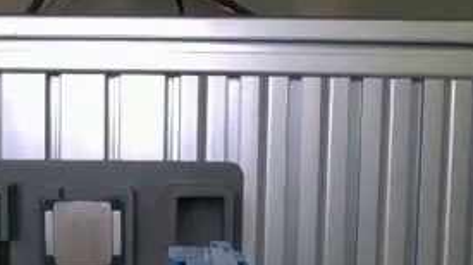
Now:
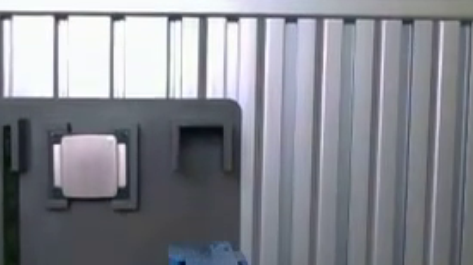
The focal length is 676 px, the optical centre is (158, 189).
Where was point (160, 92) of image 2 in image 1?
[158, 154]
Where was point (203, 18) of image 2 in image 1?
[203, 75]
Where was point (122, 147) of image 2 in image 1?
[118, 213]
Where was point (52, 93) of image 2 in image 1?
[44, 156]
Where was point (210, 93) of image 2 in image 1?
[210, 156]
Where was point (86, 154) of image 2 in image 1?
[80, 221]
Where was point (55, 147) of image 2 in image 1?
[47, 213]
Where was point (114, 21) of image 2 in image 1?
[109, 79]
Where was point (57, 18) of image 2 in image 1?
[49, 75]
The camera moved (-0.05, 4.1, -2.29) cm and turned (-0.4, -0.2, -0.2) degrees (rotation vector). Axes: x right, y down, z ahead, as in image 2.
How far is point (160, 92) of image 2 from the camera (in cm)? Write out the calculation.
In image 1: (158, 154)
Lens distortion: small
With the camera's turn undone = (158, 154) rotated by (0.4, 0.2, 0.2) degrees = (160, 149)
Disparity in y = 149 - 92 = 57 px
Pixels from centre = 149 - 189 = -40 px
Depth = (focal length × move down - pixels from centre × move ahead) / disparity = (676 × 4.1 - (-40) × (-2.29)) / 57 = (2771.6 - 91.6) / 57 = 2680 / 57 = 47.0 cm
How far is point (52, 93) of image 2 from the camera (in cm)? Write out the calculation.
In image 1: (44, 156)
Lens distortion: small
With the camera's turn undone = (44, 156) rotated by (0.4, 0.2, 0.2) degrees = (47, 151)
Disparity in y = 151 - 93 = 58 px
Pixels from centre = 151 - 189 = -38 px
Depth = (focal length × move down - pixels from centre × move ahead) / disparity = (676 × 4.1 - (-38) × (-2.29)) / 58 = (2771.6 - 87.02) / 58 = 2684.58 / 58 = 46.3 cm
